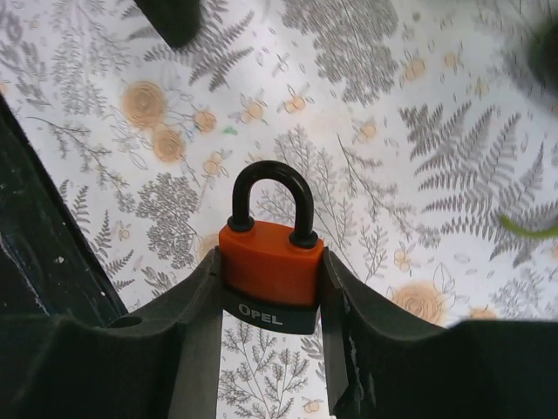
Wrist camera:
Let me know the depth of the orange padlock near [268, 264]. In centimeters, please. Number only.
12.9
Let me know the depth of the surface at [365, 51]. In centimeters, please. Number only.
26.7
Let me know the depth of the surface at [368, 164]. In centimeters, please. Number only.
27.8
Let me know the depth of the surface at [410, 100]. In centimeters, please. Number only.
26.8
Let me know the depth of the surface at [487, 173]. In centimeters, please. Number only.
26.7
